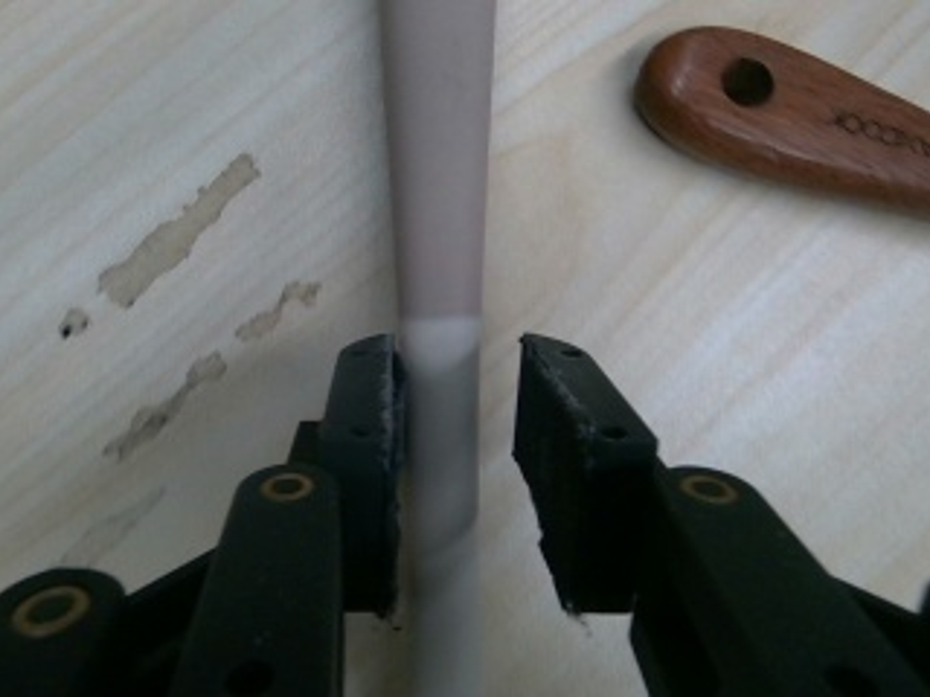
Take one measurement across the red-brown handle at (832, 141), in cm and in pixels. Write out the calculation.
True size ≈ 2.0 cm
Endpoints: (820, 188), (851, 76)
Size in the image = √((851 − 820)² + (188 − 76)²) = 116 px
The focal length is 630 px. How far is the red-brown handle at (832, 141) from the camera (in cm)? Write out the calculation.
Depth = focal length × true size / size in the image = 630 × 2.0 / 116 = 10.9 cm
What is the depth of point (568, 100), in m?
0.126
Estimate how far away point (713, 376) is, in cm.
12.6
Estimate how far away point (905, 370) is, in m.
0.128
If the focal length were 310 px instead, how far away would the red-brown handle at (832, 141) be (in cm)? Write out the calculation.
Depth = focal length × true size / size in the image = 310 × 2.0 / 116 = 5.3 cm
